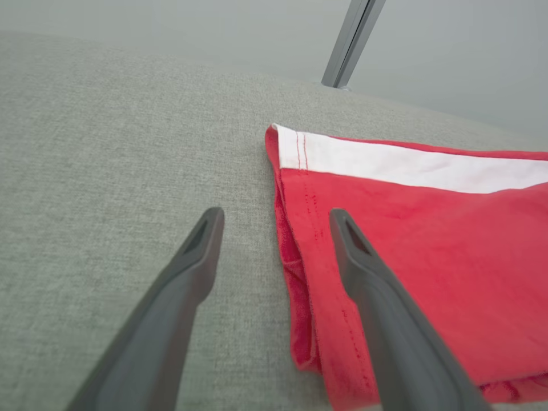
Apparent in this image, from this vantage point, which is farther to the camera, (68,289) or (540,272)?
(540,272)

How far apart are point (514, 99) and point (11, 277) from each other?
88.6 cm

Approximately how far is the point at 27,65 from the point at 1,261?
0.581 ft

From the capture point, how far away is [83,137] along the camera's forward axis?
16.4 cm

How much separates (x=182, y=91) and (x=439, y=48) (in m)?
0.567

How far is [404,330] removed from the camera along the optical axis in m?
0.060

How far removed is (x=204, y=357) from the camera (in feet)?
0.347

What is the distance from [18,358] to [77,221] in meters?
0.057

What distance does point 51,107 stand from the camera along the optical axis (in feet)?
0.584

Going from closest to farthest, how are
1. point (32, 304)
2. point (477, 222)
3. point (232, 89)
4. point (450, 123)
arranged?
point (32, 304) → point (477, 222) → point (232, 89) → point (450, 123)

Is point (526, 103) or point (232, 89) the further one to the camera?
point (526, 103)

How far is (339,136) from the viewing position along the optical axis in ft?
0.717

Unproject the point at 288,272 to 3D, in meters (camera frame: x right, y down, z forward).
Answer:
(0.007, 0.032, 0.134)

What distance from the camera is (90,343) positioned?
0.333 ft

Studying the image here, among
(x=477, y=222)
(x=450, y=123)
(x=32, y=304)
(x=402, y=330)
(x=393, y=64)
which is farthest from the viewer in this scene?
(x=393, y=64)

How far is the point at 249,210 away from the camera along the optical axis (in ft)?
0.502

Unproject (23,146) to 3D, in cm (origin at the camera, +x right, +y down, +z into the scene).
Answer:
(-13.5, -3.2, 15.2)

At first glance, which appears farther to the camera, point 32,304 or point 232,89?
point 232,89

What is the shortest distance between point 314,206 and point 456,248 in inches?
3.31

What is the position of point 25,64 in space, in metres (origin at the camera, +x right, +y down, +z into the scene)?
(-0.187, -0.106, 0.207)

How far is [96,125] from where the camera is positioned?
17.3 centimetres

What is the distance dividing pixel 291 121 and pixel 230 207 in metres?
0.102

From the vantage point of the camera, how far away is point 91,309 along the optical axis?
108 millimetres
